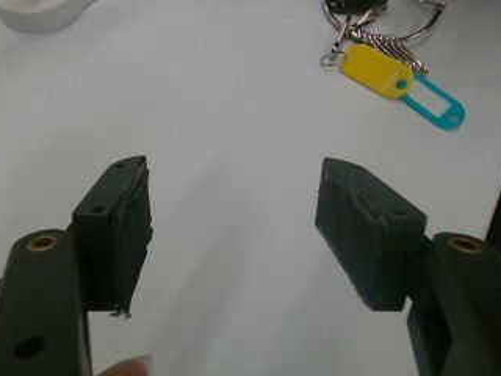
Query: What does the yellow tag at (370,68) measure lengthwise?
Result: 4.6 cm or so.
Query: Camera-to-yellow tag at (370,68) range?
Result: About 22.3 cm.
